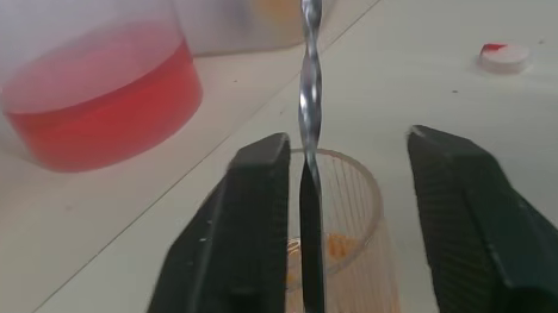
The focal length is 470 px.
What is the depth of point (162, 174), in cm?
36.9
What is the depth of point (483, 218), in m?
0.064
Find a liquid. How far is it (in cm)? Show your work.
Pixel: (105, 96)
Opposite edges: (23, 138), (189, 55)
Apparent size = sqrt((189 - 23)^2 + (138 - 55)^2) = 186 px
True size ≈ 15.1 cm
Depth = focal length * true size / apparent size = 470 * 15.1 / 186 = 38.2 cm
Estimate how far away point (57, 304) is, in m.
0.278
